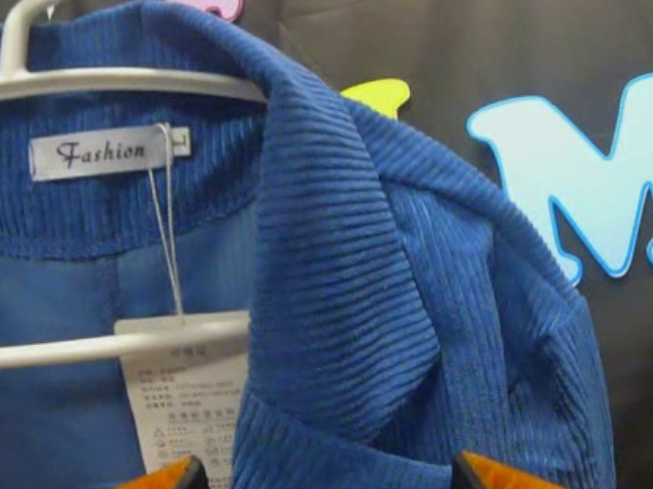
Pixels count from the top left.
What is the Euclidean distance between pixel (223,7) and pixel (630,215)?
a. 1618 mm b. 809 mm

b

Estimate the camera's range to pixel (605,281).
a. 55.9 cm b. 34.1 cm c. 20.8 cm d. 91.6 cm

a

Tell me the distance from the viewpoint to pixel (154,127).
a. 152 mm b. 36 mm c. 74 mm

a

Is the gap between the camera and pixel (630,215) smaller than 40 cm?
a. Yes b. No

b

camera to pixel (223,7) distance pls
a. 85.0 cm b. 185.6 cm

a

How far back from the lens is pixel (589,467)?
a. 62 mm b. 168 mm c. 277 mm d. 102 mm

b

